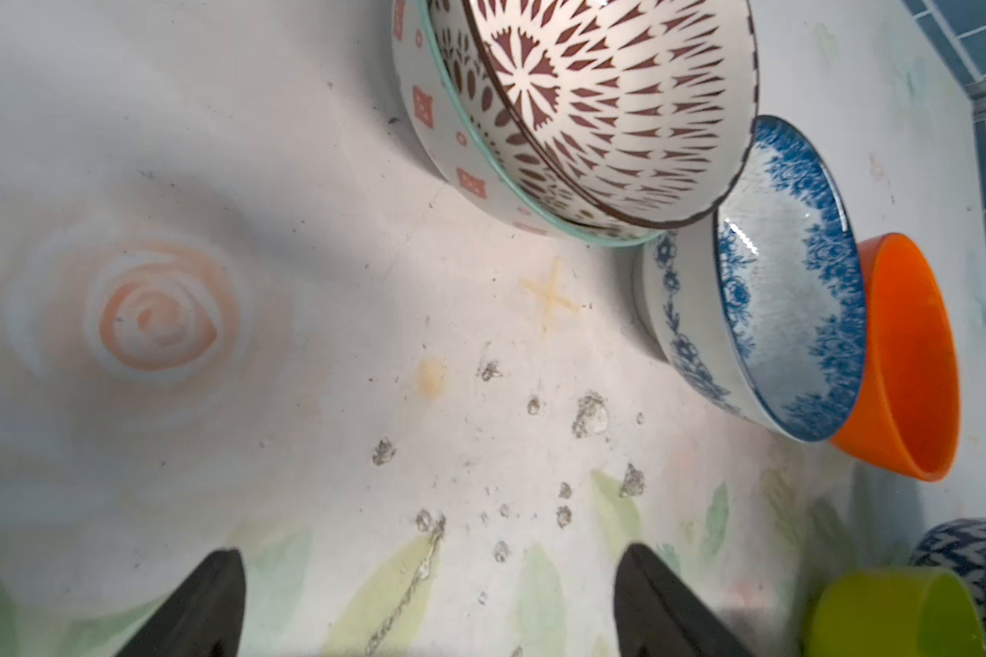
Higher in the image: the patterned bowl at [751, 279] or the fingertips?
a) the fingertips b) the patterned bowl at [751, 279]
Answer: b)
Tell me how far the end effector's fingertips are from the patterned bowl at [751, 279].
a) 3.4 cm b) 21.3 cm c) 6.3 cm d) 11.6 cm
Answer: b)
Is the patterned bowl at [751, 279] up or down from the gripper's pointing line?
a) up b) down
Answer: b)
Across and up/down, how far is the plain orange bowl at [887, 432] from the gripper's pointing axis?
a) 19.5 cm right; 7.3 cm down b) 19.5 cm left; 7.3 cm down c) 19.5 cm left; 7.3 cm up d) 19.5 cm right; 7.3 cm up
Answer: a)
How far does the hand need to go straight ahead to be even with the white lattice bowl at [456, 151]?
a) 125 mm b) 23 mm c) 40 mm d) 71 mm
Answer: d)
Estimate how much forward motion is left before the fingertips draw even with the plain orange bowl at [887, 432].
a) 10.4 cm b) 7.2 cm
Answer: a)
